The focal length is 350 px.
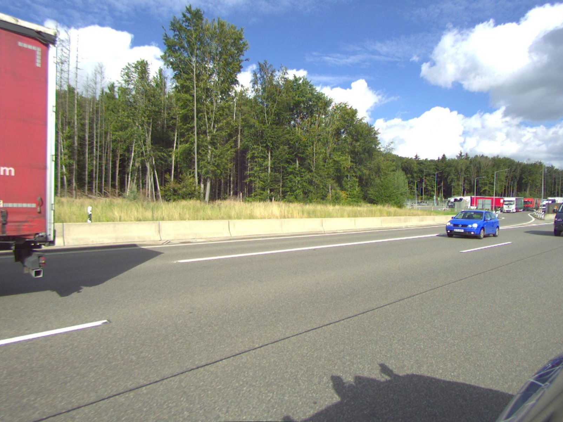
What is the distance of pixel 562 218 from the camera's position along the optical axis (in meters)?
21.0

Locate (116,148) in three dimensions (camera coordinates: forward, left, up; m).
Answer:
(61.46, 29.91, 10.93)

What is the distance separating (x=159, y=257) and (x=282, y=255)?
356 centimetres

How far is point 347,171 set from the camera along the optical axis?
72.9 meters

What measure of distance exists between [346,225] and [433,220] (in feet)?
46.3

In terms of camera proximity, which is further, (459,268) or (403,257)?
(403,257)

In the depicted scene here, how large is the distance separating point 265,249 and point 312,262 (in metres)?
3.13

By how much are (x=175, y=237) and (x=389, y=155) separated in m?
67.8

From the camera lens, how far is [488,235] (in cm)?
1942

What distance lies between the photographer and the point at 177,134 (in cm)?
6816

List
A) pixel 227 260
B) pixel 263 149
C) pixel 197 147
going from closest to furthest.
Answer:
1. pixel 227 260
2. pixel 197 147
3. pixel 263 149

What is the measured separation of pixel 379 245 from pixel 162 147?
171 feet

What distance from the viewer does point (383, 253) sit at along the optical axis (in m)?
11.5

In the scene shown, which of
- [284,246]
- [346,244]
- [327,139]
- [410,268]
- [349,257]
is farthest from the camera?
[327,139]

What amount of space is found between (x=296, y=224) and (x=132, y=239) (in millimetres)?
9370

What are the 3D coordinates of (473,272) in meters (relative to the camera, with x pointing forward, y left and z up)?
(8.33, -4.38, -1.36)

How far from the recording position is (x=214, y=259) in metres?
9.60

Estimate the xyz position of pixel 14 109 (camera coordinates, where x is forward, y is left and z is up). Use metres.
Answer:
(4.55, 3.65, 1.34)

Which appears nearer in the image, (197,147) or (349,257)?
(349,257)

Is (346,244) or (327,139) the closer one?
(346,244)

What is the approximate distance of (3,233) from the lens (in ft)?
14.8

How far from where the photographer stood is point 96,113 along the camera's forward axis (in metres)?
5.25

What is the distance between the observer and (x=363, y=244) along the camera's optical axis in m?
14.1
